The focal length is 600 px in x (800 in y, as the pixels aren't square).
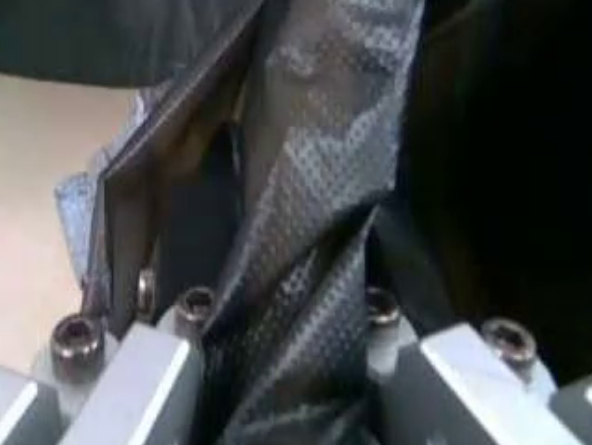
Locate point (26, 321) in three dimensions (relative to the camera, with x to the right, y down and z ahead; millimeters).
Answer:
(-171, 48, 368)

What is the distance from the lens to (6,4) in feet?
0.715

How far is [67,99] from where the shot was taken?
32.8cm

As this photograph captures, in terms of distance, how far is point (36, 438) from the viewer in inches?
3.06

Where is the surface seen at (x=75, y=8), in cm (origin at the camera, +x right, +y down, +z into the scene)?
(-9.1, -6.7, 23.7)

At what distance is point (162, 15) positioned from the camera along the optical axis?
27.4 centimetres

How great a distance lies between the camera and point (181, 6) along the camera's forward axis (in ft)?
0.920

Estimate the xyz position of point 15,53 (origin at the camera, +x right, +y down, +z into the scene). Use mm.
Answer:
(-111, -50, 223)

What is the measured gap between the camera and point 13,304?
0.357 metres

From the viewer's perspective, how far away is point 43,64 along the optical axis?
0.762ft

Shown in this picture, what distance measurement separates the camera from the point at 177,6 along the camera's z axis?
0.916 feet

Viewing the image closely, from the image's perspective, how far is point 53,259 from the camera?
0.362 m
